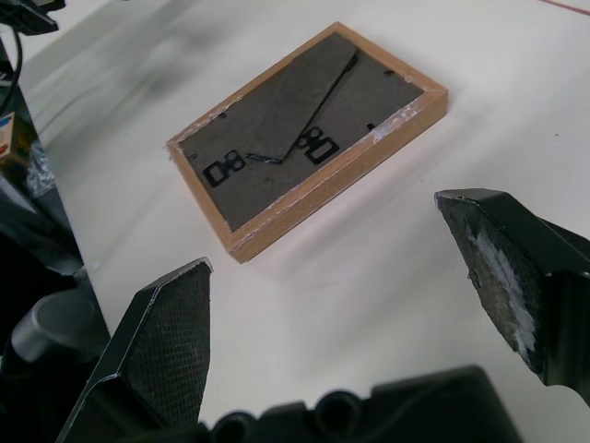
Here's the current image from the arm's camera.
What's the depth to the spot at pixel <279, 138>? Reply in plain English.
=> The depth is 0.219 meters.
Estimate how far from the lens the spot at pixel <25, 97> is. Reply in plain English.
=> About 0.339 meters.
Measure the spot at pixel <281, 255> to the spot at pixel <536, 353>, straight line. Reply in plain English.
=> Around 0.150 meters.
